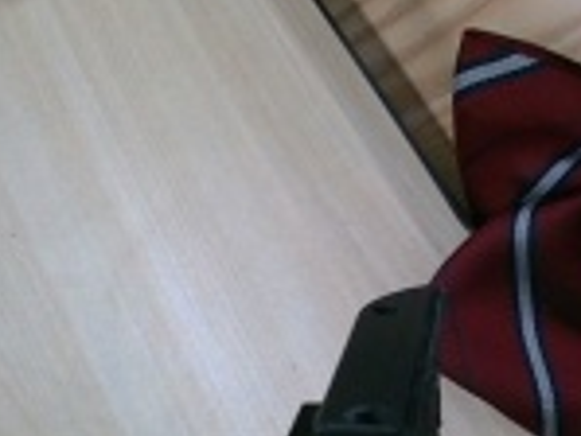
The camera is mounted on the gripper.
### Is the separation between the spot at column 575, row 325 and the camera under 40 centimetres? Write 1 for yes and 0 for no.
1

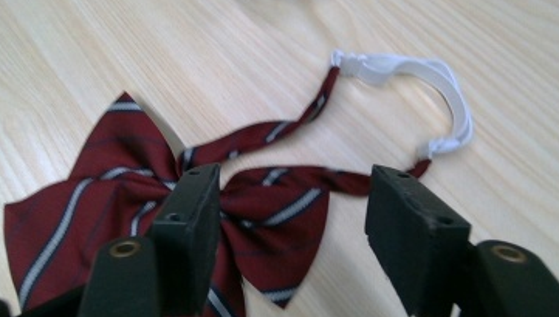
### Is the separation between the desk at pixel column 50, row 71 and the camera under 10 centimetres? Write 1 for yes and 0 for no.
0

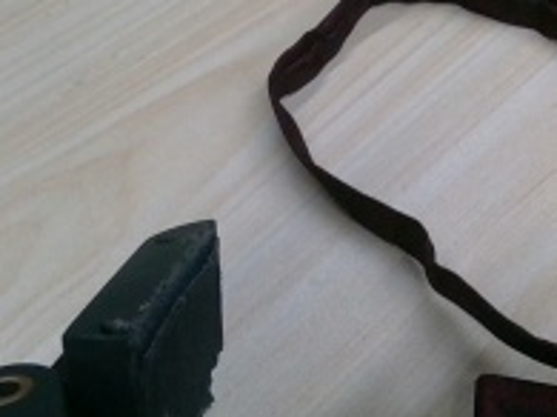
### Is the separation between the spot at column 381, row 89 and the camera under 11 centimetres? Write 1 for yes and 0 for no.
0

